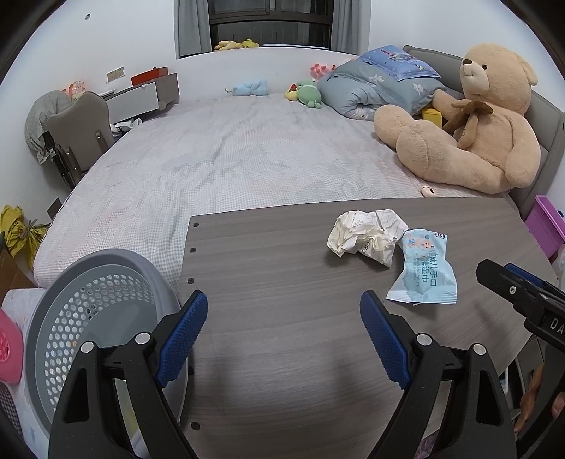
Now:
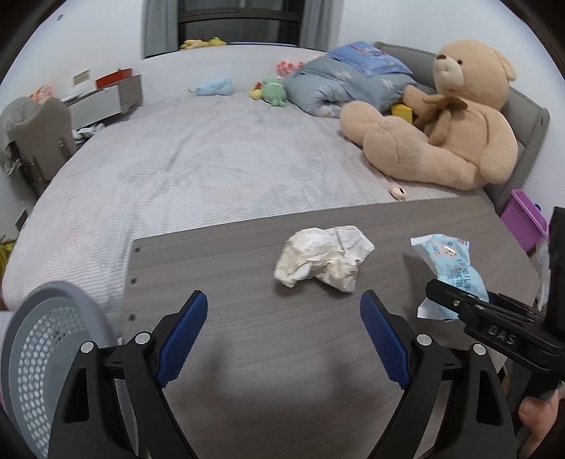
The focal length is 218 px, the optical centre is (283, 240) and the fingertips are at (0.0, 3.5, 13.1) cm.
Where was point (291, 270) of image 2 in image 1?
[339, 243]
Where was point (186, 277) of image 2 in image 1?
[242, 249]
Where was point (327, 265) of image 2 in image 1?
[370, 240]
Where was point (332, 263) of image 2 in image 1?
[374, 239]
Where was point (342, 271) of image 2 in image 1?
[382, 245]
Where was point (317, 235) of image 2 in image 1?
[361, 215]
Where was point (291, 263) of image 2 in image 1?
[340, 237]
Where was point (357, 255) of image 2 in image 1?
[394, 233]
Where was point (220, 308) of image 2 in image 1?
[272, 274]
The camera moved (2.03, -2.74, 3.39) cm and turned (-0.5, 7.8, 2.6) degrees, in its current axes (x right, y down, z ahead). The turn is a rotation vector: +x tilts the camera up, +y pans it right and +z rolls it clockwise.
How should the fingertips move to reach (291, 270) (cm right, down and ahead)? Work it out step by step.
Match in image 1: (339, 243)
Lens distortion: small
With the camera's turn undone = (339, 243) rotated by (0.5, -7.8, -2.6) degrees = (308, 239)
Parallax in y = 239 - 270 = -31 px
Pixels from centre = 239 - 240 = -1 px
Depth = (focal length * move down - pixels from centre * move ahead) / parallax = (218 * (-2.74) - (-1) * 3.39) / (-31) = (-597.32 - (-3.39)) / (-31) = -593.93 / (-31) = 19.2 cm
Right of the camera = (x - centre x) * depth / focal length = (291 - 283) * 19.2 / 218 = 0.7 cm
Down from the camera = (y - centre y) * depth / focal length = (270 - 240) * 19.2 / 218 = 2.6 cm
Offset = (right, down, depth) - fingertips = (0.7, 2.6, 19.2) - (0.0, 3.5, 13.1) = (0.7, -0.9, 6.1) cm
Between the fingers? no
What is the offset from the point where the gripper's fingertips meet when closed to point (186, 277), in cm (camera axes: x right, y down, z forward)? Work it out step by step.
Match in image 1: (242, 249)
Lens distortion: too large to triangulate
Estimated depth: about 19.9 cm
Right of the camera: about -9.7 cm
Down from the camera: about 3.7 cm
Offset = (right, down, depth) - fingertips = (-9.7, 3.7, 19.9) - (0.0, 3.5, 13.1) = (-9.7, 0.2, 6.8) cm
Between the fingers? no
